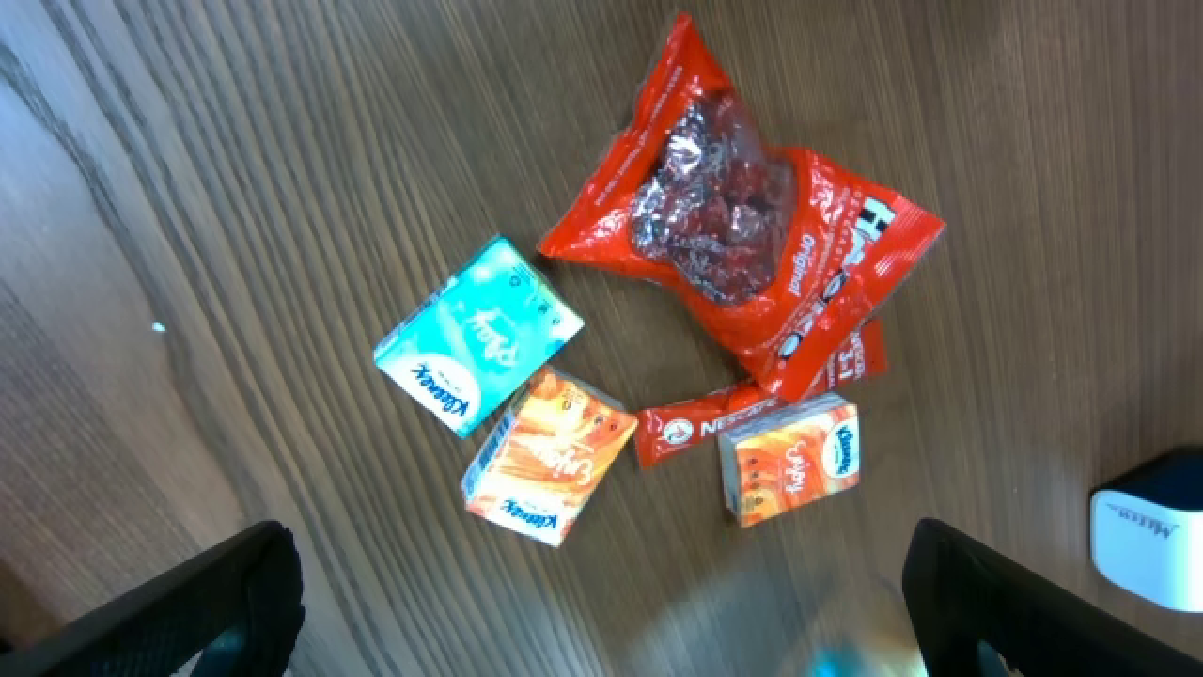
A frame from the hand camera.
[request] How wide must the gripper open to fit around the packet at (x=561, y=433)? Roughly is fine. Tell me briefly.
[reply] My estimate is 5 cm.
[request] What's the range from the camera to the red candy bag at (x=734, y=219)? Roughly is fine. Tell me briefly.
[reply] The depth is 26 cm.
[request] How far away does the packet at (x=561, y=433) sit from the point where this was shot? Roughly is fine. Tell me briefly.
[reply] 27 cm from the camera.
